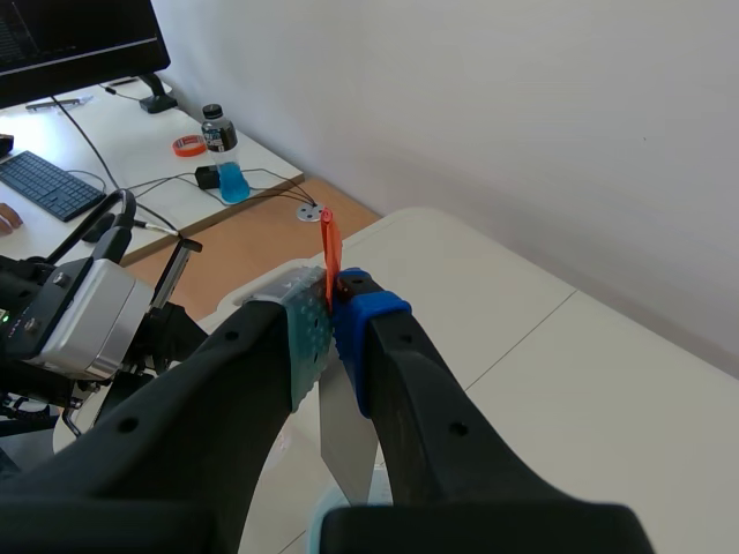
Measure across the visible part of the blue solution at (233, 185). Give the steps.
True size ≈ 9.2 cm
Opposite edges: (226, 163), (239, 201)
Size in pixels = √((239 − 226)² + (201 − 163)²) = 40 px
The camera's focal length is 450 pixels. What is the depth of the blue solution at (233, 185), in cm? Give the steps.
Distance from the camera = focal length × true size / size in pixels = 450 × 9.2 / 40 = 103.5 cm
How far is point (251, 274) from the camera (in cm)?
90.9
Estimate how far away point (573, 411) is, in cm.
44.0
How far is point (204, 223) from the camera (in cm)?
102.9
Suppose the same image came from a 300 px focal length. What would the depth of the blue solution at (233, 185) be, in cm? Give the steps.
Distance from the camera = focal length × true size / size in pixels = 300 × 9.2 / 40 = 69.0 cm
